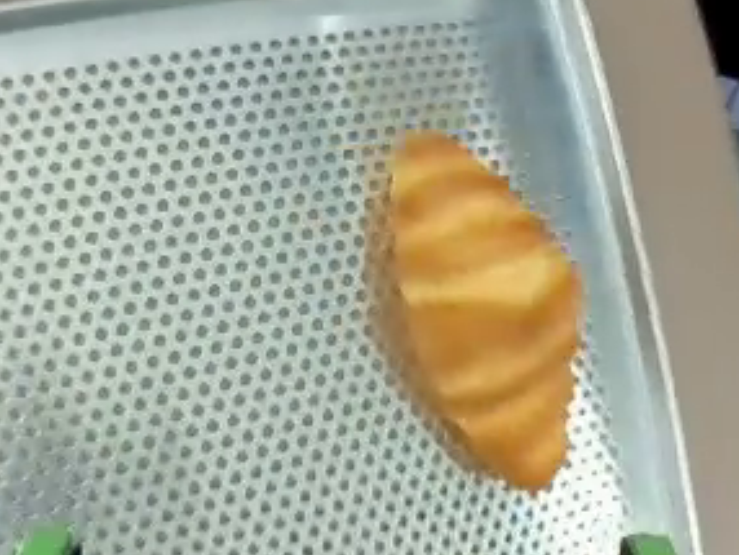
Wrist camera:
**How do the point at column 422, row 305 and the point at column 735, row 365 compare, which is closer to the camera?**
the point at column 422, row 305

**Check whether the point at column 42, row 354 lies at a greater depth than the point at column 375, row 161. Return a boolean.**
false

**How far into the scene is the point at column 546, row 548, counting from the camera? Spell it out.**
thirty-eight centimetres

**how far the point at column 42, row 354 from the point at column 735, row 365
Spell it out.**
thirty-two centimetres

